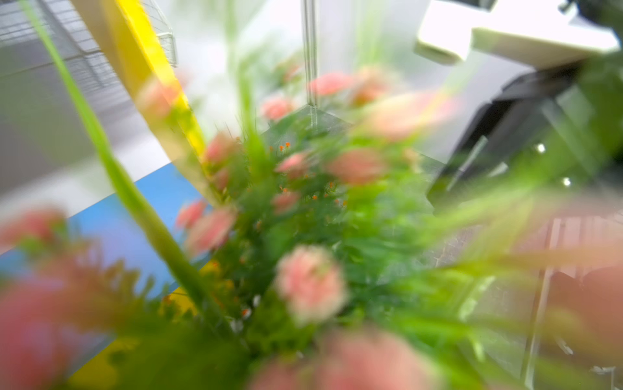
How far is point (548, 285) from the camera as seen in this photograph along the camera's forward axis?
35.3 centimetres

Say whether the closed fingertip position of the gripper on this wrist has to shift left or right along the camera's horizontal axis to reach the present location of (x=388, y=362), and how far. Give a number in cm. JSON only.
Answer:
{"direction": "right", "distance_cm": 1.9}

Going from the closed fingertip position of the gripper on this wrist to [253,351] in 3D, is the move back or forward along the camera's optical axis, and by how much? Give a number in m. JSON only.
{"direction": "back", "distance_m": 0.024}

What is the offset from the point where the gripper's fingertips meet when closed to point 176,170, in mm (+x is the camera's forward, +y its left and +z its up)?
(266, 228, 84)

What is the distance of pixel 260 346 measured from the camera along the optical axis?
0.225ft

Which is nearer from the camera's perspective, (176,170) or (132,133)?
(176,170)

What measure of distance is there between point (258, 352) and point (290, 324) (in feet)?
0.051

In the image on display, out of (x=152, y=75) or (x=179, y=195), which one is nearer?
(x=152, y=75)

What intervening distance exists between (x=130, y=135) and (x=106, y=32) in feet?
1.158

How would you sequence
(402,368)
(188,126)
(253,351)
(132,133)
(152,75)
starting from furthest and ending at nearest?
(132,133) > (188,126) > (152,75) > (253,351) > (402,368)

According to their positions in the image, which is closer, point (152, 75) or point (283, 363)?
point (283, 363)

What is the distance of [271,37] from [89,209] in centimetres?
56.2

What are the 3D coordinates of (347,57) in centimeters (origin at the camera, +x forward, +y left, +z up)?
(63.5, -9.7, 36.6)

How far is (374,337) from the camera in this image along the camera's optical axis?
0.247 ft

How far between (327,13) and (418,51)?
0.628 metres

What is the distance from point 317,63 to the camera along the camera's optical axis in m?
0.723

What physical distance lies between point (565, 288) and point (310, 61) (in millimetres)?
788

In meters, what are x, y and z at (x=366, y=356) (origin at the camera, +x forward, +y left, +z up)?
(0.064, -0.015, -0.045)

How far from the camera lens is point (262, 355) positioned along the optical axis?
0.215ft

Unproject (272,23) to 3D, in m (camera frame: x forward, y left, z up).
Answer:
(0.595, 0.115, 0.430)

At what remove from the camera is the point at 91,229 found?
294 millimetres

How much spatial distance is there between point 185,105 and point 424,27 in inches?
6.75

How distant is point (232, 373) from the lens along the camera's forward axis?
65 millimetres

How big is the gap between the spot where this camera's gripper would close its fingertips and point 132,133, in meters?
0.568

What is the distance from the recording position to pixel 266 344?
0.069 meters

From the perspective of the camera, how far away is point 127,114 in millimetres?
449

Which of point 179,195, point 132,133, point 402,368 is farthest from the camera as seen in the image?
point 132,133
